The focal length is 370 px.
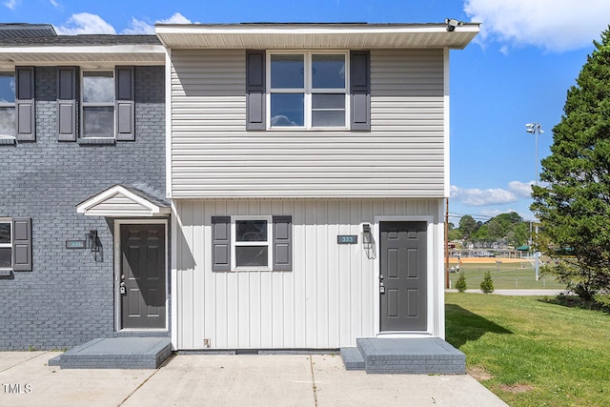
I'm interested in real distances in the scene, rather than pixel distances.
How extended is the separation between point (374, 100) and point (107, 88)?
4.85m

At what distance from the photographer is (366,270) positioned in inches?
256

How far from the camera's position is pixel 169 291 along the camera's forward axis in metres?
6.69

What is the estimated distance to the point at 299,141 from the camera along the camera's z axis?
20.9 feet

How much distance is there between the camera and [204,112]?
6.34m

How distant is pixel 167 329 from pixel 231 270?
166cm

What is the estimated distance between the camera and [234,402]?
15.0ft

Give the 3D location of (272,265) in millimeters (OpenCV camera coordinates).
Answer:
(-569, 1072, 6457)

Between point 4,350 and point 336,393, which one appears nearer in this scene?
point 336,393

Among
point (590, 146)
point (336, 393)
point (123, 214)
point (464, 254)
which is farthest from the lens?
point (464, 254)

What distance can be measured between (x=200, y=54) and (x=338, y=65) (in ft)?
7.80

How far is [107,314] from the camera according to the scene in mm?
6609

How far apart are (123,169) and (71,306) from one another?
2.59 m

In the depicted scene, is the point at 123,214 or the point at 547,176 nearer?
the point at 123,214

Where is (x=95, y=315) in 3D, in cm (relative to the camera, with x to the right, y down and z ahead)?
(-370, 197, 661)

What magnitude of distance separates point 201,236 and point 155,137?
1.99 meters

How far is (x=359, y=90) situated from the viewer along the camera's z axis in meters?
6.39

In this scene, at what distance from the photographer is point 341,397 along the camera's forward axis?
185 inches

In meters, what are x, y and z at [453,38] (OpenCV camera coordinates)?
(2.44, -2.71, 6.14)

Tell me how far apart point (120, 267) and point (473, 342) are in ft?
21.6

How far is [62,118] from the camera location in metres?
6.65

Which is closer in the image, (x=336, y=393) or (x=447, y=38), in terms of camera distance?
(x=336, y=393)

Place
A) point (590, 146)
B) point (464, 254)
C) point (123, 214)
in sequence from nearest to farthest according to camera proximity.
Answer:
point (123, 214)
point (590, 146)
point (464, 254)
